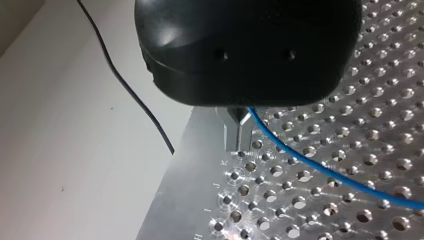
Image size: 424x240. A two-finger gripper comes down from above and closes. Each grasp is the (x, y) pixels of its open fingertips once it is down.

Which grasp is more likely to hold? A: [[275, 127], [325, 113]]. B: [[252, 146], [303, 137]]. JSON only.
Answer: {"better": "B", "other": "misses"}

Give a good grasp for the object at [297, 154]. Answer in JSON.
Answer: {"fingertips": [[245, 166], [319, 154]]}

